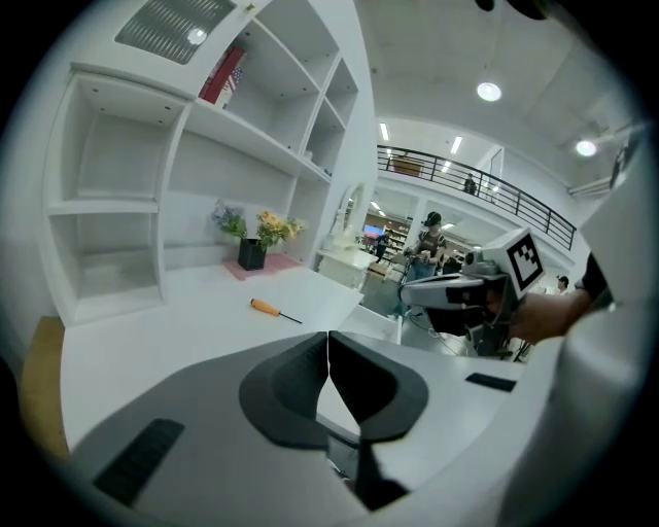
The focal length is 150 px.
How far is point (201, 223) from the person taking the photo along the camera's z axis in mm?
525

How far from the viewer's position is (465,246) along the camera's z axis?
416.8 cm

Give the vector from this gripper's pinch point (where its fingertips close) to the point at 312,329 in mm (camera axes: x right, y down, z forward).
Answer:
(-55, 156, 325)

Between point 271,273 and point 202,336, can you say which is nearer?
point 202,336

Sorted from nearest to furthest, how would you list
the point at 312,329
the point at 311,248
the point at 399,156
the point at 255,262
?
the point at 312,329
the point at 255,262
the point at 311,248
the point at 399,156

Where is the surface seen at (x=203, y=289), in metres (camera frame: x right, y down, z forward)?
(-0.412, 0.100, 0.427)

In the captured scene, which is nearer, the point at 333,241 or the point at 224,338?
the point at 224,338

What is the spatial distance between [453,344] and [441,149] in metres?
5.27

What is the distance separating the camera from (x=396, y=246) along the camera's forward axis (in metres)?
4.67

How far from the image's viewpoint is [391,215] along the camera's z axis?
463.5 cm

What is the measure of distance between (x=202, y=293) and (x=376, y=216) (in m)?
5.12

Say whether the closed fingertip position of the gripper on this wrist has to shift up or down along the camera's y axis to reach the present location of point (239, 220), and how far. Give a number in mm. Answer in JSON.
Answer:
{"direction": "up", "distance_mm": 210}

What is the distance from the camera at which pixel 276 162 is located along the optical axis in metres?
0.63

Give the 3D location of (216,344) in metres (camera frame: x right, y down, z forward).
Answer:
(-0.248, 0.189, 0.276)

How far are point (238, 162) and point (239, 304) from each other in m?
0.58

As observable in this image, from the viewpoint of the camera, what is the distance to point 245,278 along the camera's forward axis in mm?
581

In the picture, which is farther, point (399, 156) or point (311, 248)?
point (399, 156)

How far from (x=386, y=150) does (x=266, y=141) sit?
16.310 feet

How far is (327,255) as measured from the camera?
4.786 ft

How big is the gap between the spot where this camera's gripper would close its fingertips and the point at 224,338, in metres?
0.34

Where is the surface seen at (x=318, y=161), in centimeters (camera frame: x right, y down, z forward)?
(-5.4, -56.1, 79.5)

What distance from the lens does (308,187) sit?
34.07 inches

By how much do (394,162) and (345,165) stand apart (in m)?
3.68

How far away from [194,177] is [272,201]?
1.394 ft

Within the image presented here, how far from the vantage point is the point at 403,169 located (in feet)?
12.50

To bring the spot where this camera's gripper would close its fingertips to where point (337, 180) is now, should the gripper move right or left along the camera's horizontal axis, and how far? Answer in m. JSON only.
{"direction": "right", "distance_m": 0.074}

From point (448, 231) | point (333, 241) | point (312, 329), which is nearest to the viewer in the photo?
point (312, 329)
